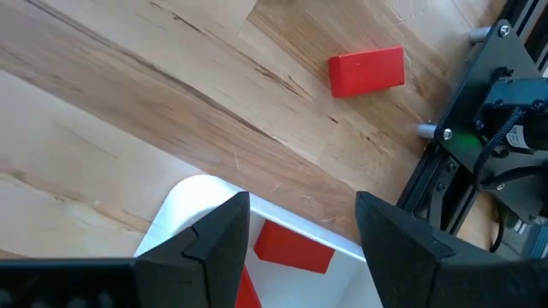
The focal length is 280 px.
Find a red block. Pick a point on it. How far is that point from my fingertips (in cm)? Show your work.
Where the fingertips would meet: pixel (306, 202), depth: about 10.9 cm
Red block: pixel (366, 72), depth: about 21.1 cm
Forward = object depth - fingertip depth = 21.1 - 10.9 = 10.2 cm
Right of the fingertips: about 5.5 cm
Down from the fingertips: about -8.1 cm
Straight-line distance = sqrt(forward^2 + right^2 + down^2) = sqrt(10.2^2 + 5.5^2 + (-8.1)^2) = 14.1 cm
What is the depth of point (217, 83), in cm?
18.3
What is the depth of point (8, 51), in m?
0.139
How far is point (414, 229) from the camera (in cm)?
7.3
